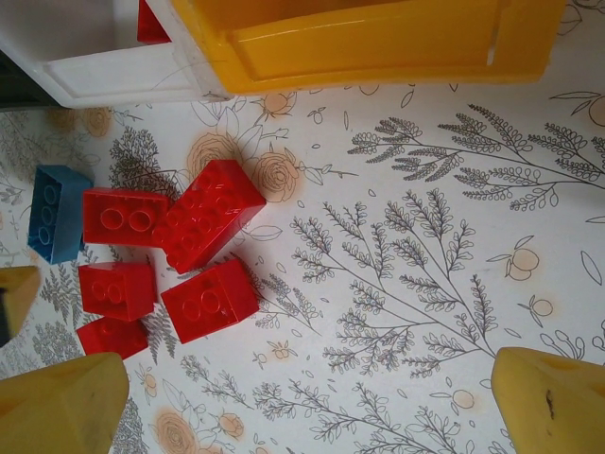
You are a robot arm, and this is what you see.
1. If you read the photo like a line of English text, does the blue lego near (57, 213) come before or after the middle?
A) after B) before
B)
2. Would tapping the blue lego near (57, 213) from the left move it closer to the middle of the image?
A) no B) yes
B)
